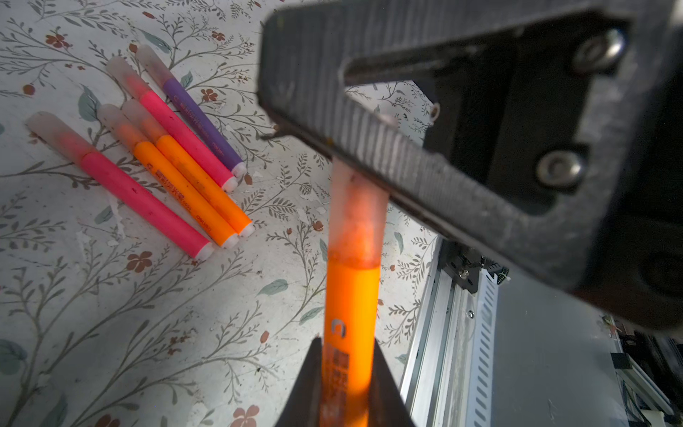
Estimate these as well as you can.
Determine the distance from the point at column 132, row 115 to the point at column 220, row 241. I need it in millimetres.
115
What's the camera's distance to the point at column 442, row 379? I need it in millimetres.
256
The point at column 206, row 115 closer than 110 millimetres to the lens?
no
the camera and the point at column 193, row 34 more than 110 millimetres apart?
yes
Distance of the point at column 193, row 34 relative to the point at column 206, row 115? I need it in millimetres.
114
